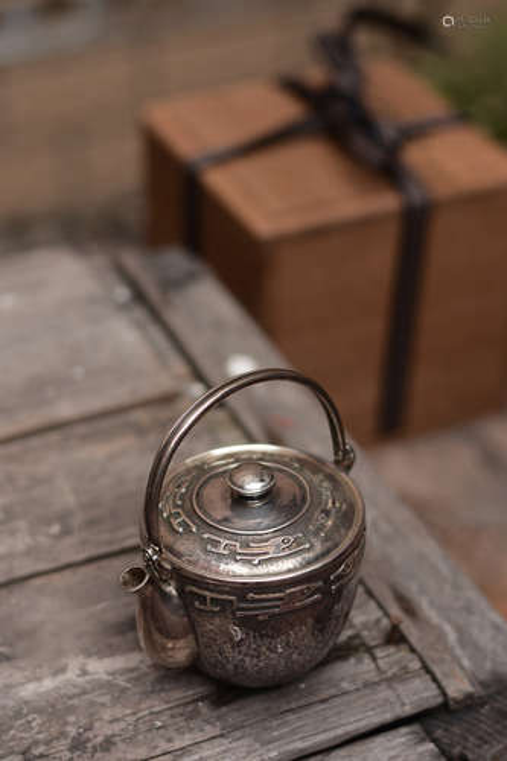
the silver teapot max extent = 16.1 cm.
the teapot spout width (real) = 2.7 cm.
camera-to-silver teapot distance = 77.8 cm.
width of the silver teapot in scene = 11.1 cm.
